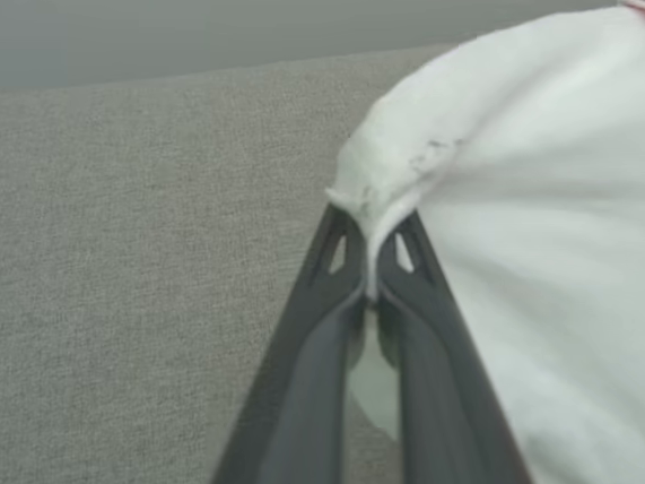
I want to know how far the spot at (5,32) is from the camera. A rough figure will do. -> About 0.55 m from the camera.
From the camera, how far is the spot at (214,275)? A rough figure will do. -> I'd say 0.27 m.
At what distance from the camera does the spot at (340,129) appear? A rough figure will do. -> Its depth is about 0.33 m.
please estimate depth for the spot at (102,214)
A rough figure will do. -> The camera is 0.29 m from the spot at (102,214).
Could you check which is nearer to the camera, the spot at (258,231) or the spot at (217,431)? -> It looks like the spot at (217,431) is nearer.
Distance of the spot at (482,18) from the lens? A rough figure will do. -> Somewhere near 0.61 m.
